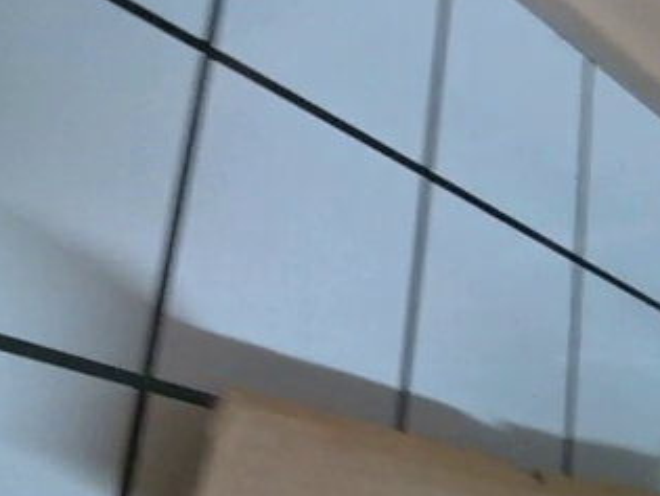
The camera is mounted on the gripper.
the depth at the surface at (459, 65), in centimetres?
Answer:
It's 33.4 cm away.
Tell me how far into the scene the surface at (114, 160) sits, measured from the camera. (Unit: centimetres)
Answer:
Maybe 21.6 cm.
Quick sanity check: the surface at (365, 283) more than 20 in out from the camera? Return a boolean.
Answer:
False
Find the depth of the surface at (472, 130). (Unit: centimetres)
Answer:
About 33.3 cm.
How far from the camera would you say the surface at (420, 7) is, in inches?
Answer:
Roughly 12.6 in.
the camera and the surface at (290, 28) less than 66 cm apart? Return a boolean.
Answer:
True
